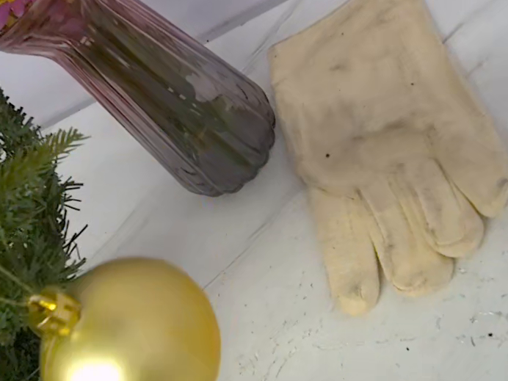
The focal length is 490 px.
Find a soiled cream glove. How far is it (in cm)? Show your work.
Pixel: (392, 135)
Opposite edges: (295, 166), (482, 107)
Size in pixels = sqrt((482 - 295)**2 + (166 - 107)**2) = 196 px
Real size ~ 13.5 cm
Depth = focal length * real size / size in pixels = 490 * 13.5 / 196 = 33.8 cm
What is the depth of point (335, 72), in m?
0.405
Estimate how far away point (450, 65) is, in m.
0.347
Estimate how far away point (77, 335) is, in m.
0.189
